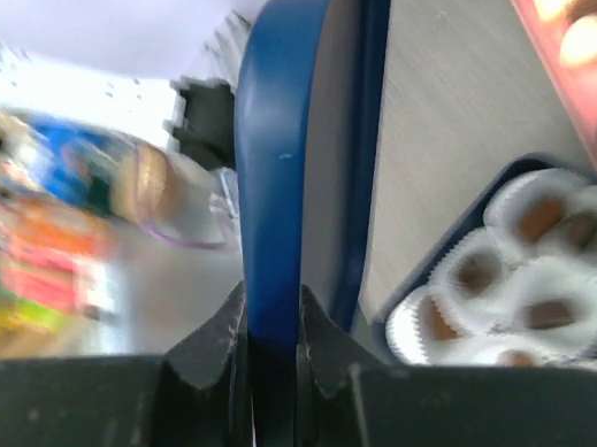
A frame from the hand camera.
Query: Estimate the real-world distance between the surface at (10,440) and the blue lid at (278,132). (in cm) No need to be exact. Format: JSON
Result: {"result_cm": 6}
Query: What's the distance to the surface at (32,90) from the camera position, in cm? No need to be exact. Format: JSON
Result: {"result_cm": 44}
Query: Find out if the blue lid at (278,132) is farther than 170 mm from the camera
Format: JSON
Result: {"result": false}
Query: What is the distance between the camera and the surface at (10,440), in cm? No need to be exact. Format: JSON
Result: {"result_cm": 3}
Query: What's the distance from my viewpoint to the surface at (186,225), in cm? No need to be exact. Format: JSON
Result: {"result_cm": 71}
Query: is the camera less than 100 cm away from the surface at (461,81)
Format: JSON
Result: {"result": true}
